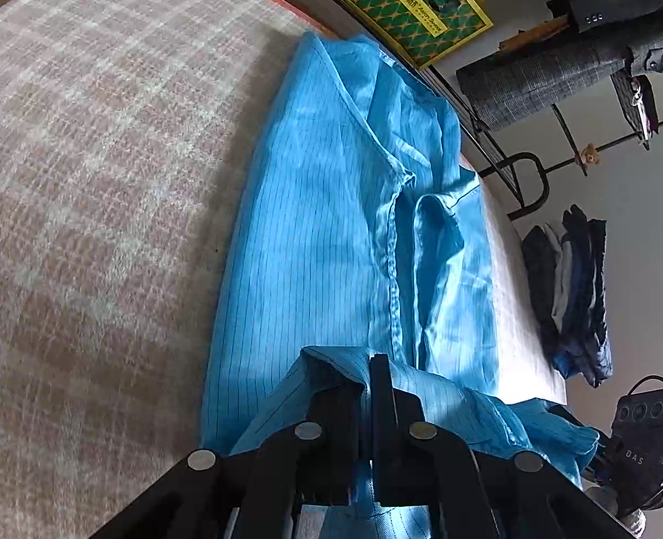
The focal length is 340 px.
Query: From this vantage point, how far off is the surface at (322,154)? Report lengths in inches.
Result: 10.7 in
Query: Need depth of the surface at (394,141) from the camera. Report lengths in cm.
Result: 35.2 cm
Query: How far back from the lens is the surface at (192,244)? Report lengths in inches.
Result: 7.5 in
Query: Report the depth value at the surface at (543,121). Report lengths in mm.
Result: 1162 mm
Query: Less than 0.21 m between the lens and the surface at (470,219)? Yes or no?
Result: no
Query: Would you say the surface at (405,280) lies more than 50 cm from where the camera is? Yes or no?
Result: no
